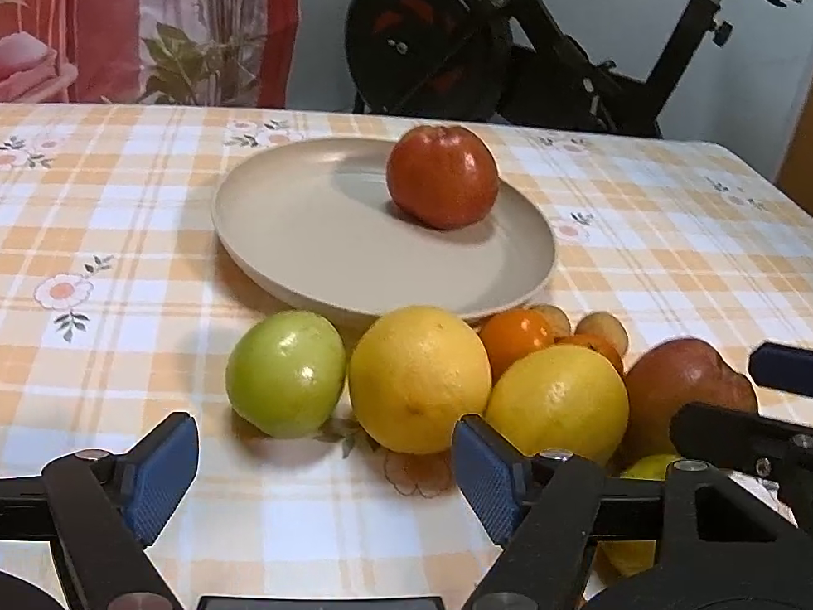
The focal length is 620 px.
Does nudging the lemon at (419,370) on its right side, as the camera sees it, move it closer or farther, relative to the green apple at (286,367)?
closer
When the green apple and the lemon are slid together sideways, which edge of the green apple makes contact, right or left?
right
